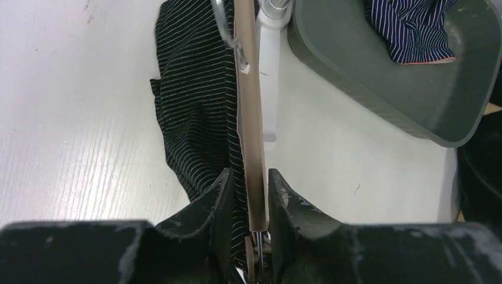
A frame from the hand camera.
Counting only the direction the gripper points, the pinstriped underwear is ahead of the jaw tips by 12.6 in.
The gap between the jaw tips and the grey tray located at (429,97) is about 17.2 in.
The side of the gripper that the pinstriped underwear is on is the right.
